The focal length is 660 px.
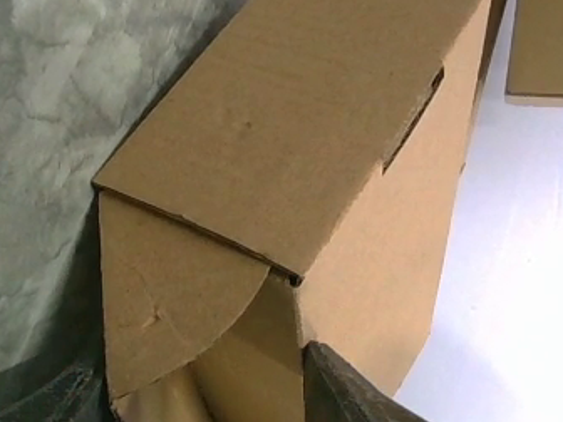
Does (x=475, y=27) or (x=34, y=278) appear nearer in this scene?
(x=34, y=278)

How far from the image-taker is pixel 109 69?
132 mm

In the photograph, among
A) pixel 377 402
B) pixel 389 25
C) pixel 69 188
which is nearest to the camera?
pixel 377 402

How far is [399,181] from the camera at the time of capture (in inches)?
5.86

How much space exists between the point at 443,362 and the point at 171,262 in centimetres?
62.2

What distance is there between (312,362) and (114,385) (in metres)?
0.04

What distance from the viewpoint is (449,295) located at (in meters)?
0.70

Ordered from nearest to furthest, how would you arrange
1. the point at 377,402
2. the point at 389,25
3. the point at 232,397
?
the point at 377,402 < the point at 389,25 < the point at 232,397

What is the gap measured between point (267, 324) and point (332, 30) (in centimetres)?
6.6

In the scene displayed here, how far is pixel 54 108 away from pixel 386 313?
11.5cm

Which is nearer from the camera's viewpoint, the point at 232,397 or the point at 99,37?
the point at 99,37

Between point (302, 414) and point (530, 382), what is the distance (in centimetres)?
56.9

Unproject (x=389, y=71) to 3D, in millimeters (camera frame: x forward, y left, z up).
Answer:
(143, -22, 29)

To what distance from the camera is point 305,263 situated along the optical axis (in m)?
0.12

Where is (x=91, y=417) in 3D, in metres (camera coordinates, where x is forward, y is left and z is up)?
(0.112, 0.034, -0.037)

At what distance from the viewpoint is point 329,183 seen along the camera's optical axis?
0.13 m

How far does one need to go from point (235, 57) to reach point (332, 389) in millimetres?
77

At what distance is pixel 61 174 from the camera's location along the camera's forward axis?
0.12 meters

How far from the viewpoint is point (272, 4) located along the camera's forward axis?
15.9cm

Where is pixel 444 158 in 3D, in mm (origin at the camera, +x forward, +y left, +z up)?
(180, -43, 14)

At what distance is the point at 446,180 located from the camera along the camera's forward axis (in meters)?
0.19

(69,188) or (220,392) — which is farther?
(220,392)

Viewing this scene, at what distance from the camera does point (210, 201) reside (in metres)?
0.13
